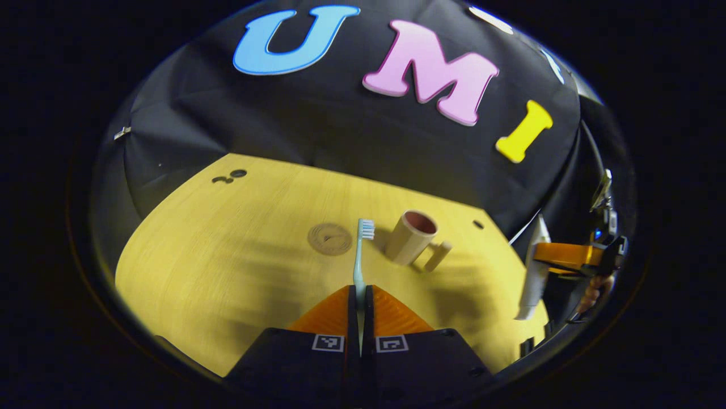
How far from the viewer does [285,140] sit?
1.685ft

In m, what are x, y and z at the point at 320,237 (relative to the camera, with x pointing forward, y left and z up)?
(0.373, 0.089, -0.071)

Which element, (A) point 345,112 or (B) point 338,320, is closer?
(B) point 338,320

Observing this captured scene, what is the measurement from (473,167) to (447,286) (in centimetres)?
46.8

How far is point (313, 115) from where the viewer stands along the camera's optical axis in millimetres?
438

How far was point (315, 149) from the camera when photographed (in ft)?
1.79

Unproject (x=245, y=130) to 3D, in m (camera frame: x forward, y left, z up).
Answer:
(0.461, 0.391, 0.292)

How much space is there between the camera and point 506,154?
19.12 inches

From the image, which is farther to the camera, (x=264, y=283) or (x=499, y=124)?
(x=499, y=124)

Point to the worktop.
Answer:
(198, 272)

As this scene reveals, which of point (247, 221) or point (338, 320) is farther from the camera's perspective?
point (247, 221)

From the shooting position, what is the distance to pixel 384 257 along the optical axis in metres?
0.38

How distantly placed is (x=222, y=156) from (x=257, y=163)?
0.18 metres

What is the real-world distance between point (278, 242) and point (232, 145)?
0.49 m

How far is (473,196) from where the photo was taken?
2.148 ft

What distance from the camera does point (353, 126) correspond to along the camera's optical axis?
0.47 meters

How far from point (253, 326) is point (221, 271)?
121 mm

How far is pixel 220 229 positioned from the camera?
0.29 meters
